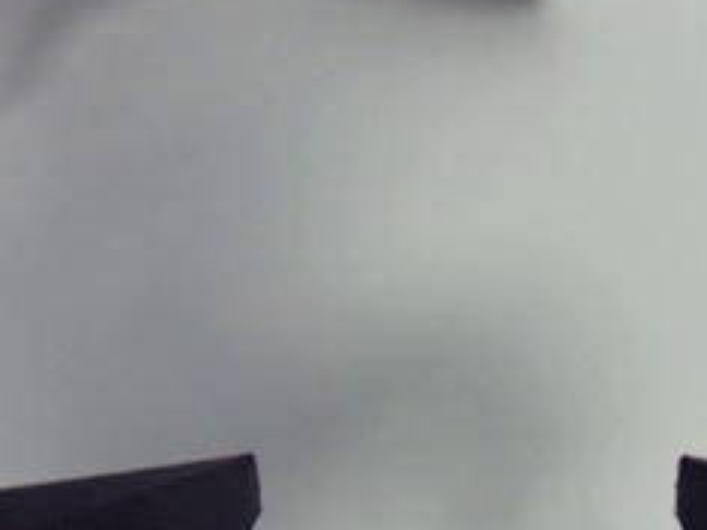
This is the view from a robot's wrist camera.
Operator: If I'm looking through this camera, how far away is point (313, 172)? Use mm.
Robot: 216
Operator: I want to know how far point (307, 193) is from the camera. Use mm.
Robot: 213
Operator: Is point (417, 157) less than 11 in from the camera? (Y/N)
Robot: Y
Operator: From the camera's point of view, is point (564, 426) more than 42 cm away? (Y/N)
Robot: N
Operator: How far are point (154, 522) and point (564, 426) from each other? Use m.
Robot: 0.123
